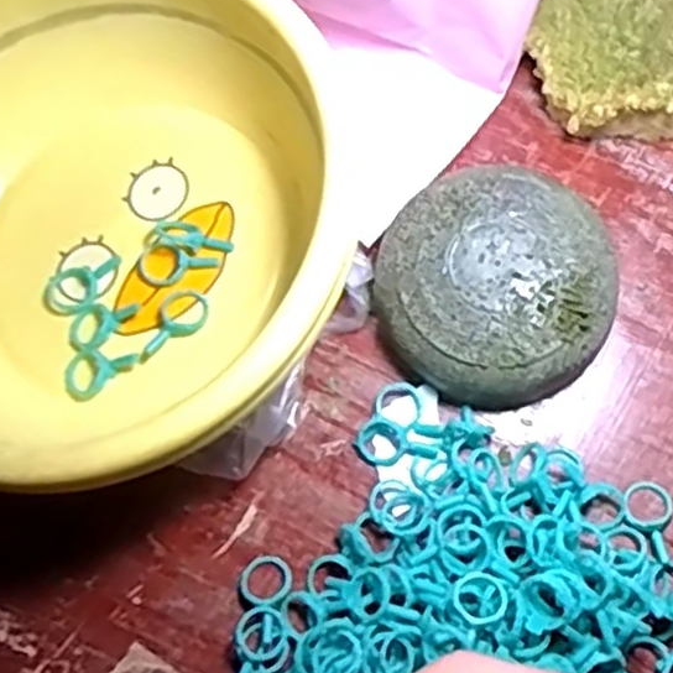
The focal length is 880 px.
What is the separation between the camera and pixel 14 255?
0.43m

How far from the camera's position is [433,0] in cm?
39.6

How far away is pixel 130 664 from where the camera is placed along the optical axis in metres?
0.39

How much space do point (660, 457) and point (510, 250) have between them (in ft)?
0.37

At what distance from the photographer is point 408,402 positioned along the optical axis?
1.307 feet

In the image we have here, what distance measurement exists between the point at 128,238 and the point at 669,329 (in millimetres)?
256

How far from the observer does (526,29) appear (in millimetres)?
402

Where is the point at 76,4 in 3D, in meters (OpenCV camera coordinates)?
(-0.113, -0.145, 0.399)

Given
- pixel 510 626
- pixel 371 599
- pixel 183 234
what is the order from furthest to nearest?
1. pixel 183 234
2. pixel 371 599
3. pixel 510 626

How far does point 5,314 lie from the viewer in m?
0.42

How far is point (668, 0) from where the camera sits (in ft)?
1.28

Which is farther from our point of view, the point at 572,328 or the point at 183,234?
the point at 183,234

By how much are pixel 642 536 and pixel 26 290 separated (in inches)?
11.85

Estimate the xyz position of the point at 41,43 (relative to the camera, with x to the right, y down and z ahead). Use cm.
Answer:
(-13.4, -13.4, 42.0)

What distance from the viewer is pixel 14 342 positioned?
42.1 cm

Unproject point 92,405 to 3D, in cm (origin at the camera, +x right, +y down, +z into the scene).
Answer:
(-10.8, 3.1, 40.6)

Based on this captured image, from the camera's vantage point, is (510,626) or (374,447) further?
(374,447)

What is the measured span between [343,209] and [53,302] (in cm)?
16.1

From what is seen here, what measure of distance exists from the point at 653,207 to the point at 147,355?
246 mm

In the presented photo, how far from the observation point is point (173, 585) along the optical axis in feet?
1.30

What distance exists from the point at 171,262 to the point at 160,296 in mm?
16

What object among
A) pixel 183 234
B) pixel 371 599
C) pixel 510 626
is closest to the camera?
pixel 510 626
